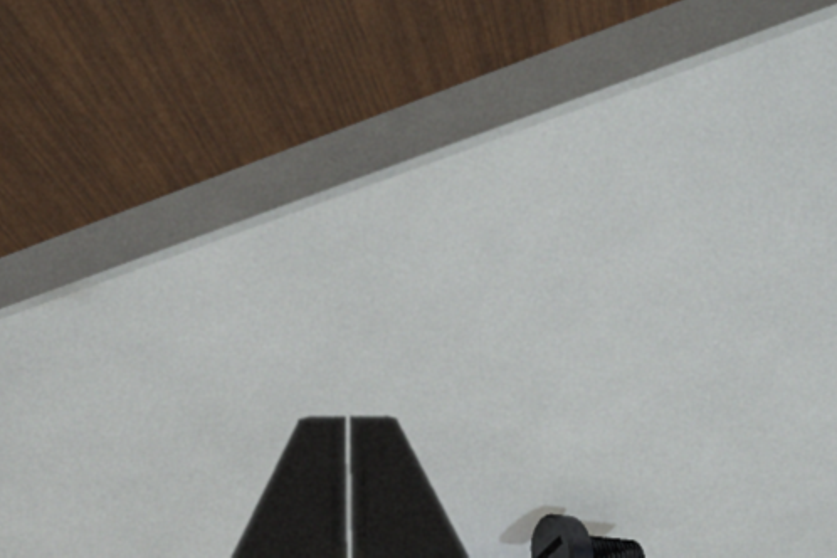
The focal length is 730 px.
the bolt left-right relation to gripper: right
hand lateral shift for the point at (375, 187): right: 0.8cm
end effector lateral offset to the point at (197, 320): left: 4.4cm
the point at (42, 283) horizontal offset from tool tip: left: 8.8cm
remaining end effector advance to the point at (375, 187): 7.8cm
